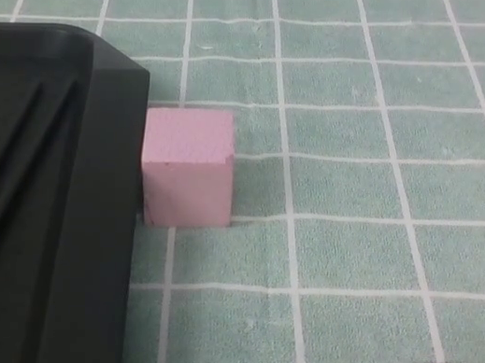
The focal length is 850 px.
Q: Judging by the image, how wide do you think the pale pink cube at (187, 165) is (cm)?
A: roughly 3.6 cm
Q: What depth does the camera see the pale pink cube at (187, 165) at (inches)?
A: Maybe 13.2 in.
